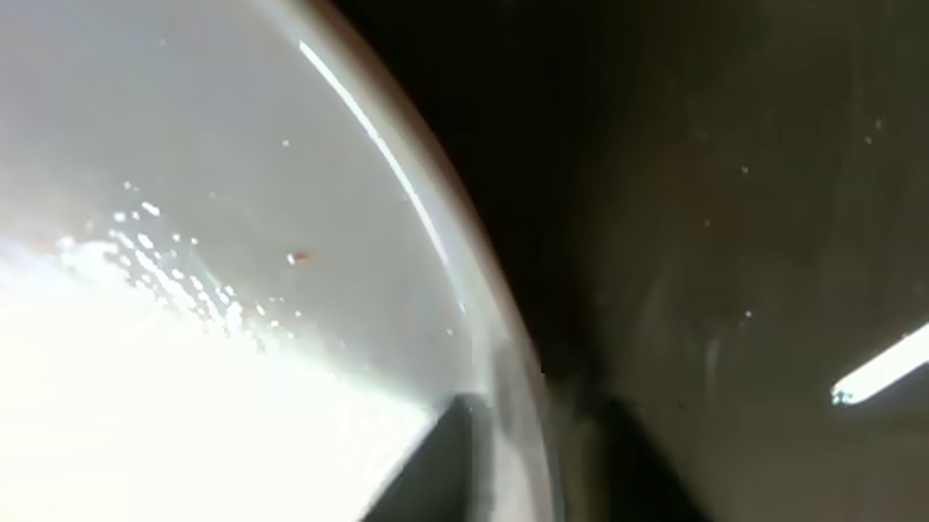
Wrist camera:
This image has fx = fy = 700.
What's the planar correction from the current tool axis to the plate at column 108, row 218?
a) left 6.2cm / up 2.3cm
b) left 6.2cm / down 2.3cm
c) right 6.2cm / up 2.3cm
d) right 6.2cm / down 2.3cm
a
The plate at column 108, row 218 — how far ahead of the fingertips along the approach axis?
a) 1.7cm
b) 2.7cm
a
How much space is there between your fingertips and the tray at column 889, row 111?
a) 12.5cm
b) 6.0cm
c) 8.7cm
b
